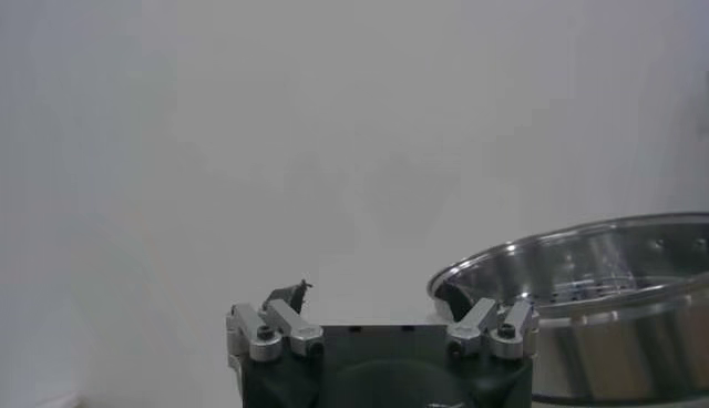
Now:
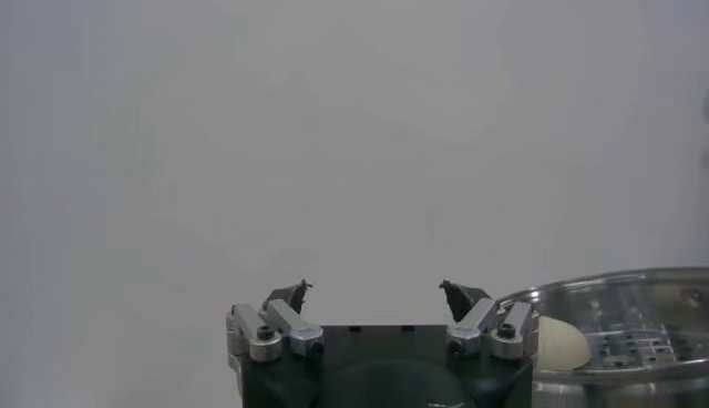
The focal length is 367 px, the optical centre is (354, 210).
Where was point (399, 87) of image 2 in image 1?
[377, 44]
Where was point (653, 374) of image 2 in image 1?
[615, 302]
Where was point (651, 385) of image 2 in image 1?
[614, 313]
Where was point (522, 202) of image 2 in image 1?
[501, 162]
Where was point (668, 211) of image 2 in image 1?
[641, 169]
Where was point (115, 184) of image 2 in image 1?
[83, 149]
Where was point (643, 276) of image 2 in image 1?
[613, 226]
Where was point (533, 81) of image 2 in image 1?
[513, 38]
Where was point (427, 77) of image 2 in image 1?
[405, 33]
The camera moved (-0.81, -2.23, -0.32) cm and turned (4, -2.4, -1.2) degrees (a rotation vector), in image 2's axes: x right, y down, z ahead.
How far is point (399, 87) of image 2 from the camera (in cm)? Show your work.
Same point in image 1: (377, 44)
Lens distortion: small
Corrected for the turn = (377, 44) rotated by (-4, 2.4, 1.2) degrees = (395, 74)
Shift in y = 74 − 87 = -13 px
Pixels from centre = 74 − 210 = -136 px
Depth = (focal length × move down − pixels from centre × move ahead) ÷ shift = (367 × (-2.23) − (-136) × (-0.32)) ÷ (-13) = (-818.41 − 43.52) ÷ (-13) = -861.93 ÷ (-13) = 66.3 cm
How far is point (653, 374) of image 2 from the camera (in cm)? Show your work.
Same point in image 1: (615, 302)
Lens distortion: small
Corrected for the turn = (615, 302) rotated by (-4, 2.4, 1.2) degrees = (642, 339)
Shift in y = 339 − 374 = -35 px
Pixels from centre = 339 − 210 = 129 px
Depth = (focal length × move down − pixels from centre × move ahead) ÷ shift = (367 × (-2.23) − 129 × (-0.32)) ÷ (-35) = (-818.41 − (-41.28)) ÷ (-35) = -777.13 ÷ (-35) = 22.2 cm
